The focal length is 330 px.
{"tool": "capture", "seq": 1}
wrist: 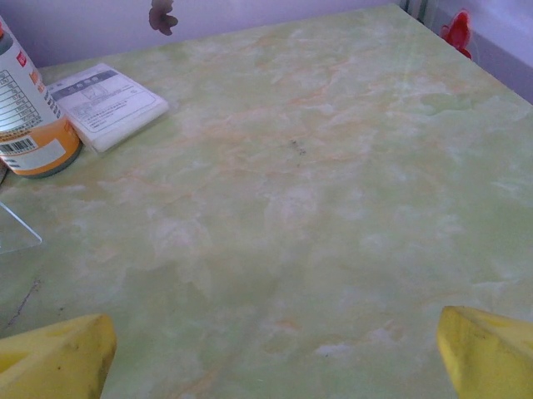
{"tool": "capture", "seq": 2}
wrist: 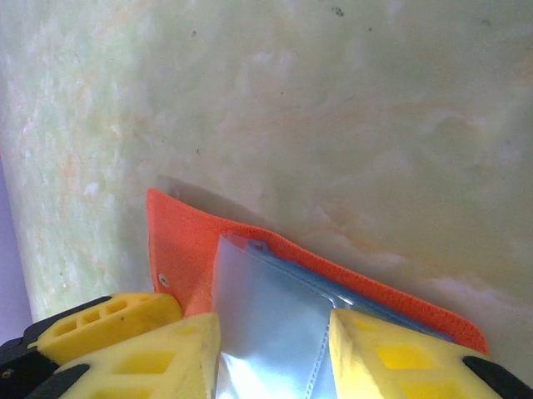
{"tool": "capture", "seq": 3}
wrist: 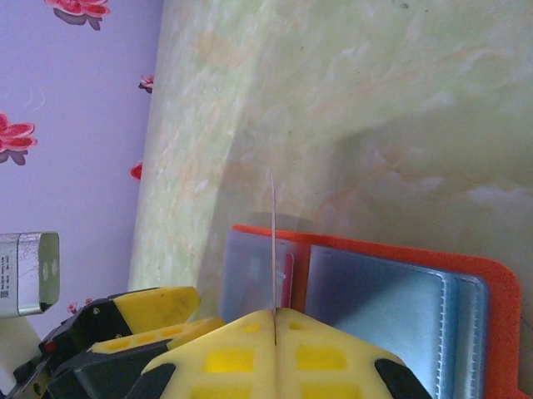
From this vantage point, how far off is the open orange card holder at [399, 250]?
11.0 cm
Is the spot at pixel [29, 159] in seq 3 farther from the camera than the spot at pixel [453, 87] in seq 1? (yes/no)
yes
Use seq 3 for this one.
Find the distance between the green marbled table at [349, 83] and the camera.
14.4 cm
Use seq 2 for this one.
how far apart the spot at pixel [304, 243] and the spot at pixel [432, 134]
5.3 cm
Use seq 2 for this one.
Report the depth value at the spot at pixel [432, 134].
8.0 cm
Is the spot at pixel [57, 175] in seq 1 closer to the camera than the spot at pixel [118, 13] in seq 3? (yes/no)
yes
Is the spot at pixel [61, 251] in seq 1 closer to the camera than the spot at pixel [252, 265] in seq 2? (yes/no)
no
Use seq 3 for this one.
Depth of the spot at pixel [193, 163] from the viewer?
31.6 cm
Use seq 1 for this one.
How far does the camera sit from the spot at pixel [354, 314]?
15.7 cm
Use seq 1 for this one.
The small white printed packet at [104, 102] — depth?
26.3 cm
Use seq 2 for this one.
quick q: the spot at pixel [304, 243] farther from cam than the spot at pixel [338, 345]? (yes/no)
yes
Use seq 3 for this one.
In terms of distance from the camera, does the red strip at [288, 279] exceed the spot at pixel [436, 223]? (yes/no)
yes
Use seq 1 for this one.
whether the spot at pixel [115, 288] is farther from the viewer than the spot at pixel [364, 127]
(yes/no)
no
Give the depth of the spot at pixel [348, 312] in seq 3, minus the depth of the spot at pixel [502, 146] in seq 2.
4.5 cm
